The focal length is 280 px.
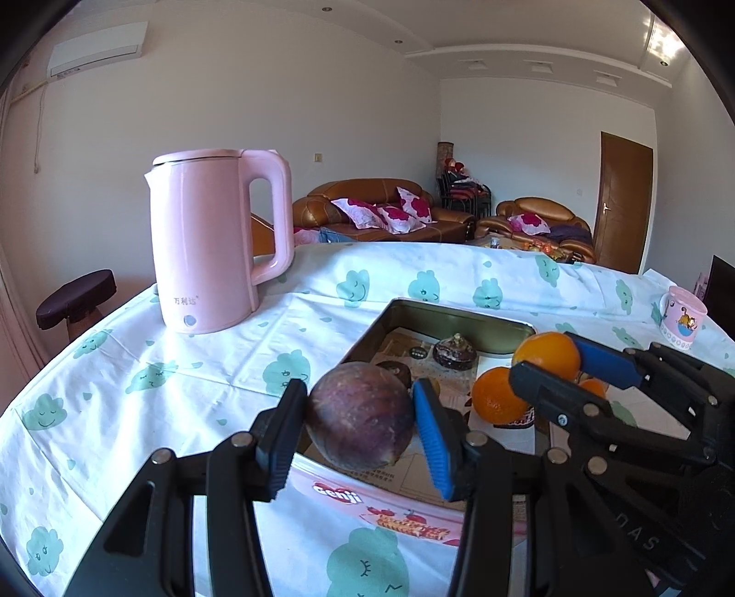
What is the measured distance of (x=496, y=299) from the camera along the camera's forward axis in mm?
362

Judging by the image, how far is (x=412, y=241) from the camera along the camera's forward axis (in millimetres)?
2262

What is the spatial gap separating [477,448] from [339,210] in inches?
93.26

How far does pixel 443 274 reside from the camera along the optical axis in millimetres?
374

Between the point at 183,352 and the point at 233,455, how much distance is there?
0.836ft

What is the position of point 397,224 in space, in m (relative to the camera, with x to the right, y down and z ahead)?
(0.329, -0.787, 2.370)

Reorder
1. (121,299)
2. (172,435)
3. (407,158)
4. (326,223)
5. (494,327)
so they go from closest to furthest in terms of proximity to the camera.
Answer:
1. (172,435)
2. (494,327)
3. (121,299)
4. (326,223)
5. (407,158)

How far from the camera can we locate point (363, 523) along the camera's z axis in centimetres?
12.9

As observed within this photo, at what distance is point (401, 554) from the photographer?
4.30 inches

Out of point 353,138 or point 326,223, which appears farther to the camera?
point 353,138

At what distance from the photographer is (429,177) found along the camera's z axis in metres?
3.812

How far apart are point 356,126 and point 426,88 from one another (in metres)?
1.817

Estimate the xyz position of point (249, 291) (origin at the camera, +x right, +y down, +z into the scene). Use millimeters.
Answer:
(-142, -29, 342)

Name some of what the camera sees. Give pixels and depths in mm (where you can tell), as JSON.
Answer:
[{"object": "pink tin tray", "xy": [414, 308], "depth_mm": 285}, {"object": "pink kettle", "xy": [207, 239], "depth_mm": 274}, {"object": "purple passion fruit", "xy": [361, 413], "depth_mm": 97}, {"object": "cloud-print cloth", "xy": [184, 377], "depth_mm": 231}, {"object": "pink mug", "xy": [682, 317]}]

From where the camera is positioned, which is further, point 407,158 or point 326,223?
point 407,158

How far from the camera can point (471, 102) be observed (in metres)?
3.186

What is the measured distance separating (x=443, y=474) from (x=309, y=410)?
0.189ft

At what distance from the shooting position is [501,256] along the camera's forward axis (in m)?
0.381
